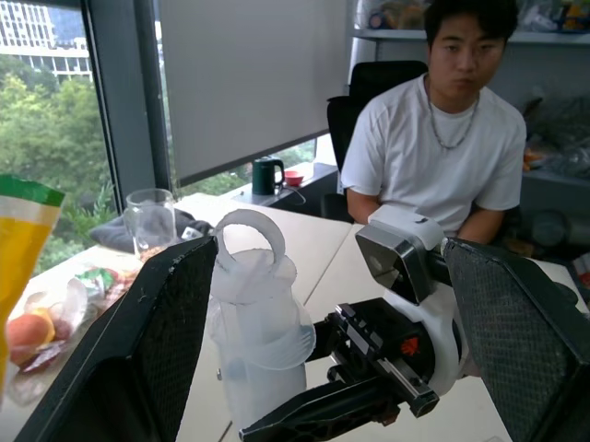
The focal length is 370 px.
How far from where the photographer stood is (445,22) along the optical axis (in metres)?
0.818

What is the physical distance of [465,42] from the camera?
808mm

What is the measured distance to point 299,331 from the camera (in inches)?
7.11

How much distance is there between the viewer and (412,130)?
94.0 centimetres

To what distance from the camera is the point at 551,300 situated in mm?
66

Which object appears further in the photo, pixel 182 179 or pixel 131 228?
pixel 182 179

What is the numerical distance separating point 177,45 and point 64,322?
2.247ft

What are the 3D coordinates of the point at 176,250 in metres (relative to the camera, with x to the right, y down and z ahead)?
(-0.027, 0.006, 0.084)

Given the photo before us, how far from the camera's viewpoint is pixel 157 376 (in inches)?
2.52

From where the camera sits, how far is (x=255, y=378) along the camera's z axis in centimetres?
17.1

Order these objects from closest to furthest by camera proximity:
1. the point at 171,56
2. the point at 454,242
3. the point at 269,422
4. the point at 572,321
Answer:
the point at 572,321 → the point at 454,242 → the point at 269,422 → the point at 171,56

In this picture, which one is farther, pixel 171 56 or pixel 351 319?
pixel 171 56

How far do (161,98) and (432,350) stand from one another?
761 millimetres

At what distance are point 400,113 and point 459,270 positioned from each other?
36.37 inches

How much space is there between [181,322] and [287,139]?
1390 millimetres

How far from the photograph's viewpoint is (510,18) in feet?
2.582

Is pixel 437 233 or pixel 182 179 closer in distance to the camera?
pixel 437 233

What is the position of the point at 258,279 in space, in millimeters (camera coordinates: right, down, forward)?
(-17, 25, 164)

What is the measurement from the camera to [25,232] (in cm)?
29.2

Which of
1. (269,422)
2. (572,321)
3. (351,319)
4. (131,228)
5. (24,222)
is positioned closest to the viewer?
(572,321)

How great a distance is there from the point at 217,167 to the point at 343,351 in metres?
0.976

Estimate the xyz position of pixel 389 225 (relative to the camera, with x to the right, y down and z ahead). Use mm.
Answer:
(53, 1, 205)

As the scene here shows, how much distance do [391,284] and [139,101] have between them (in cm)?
74.4
